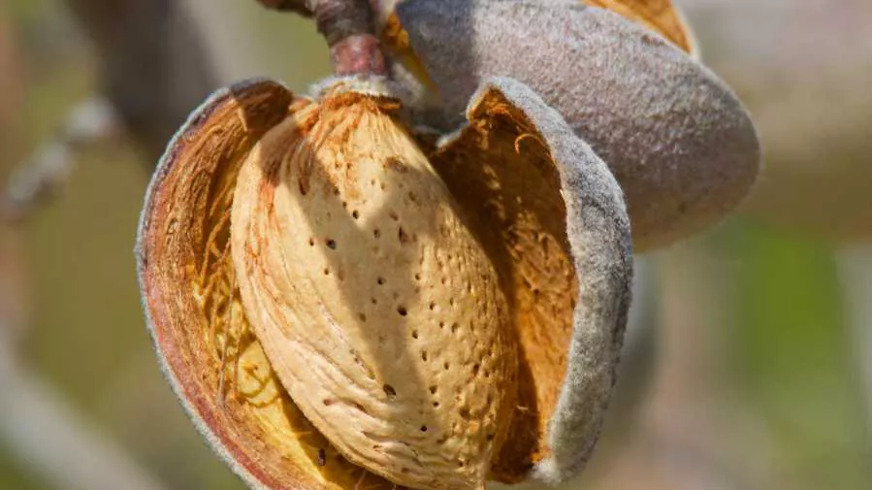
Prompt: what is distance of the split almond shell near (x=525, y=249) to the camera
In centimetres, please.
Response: 17.6

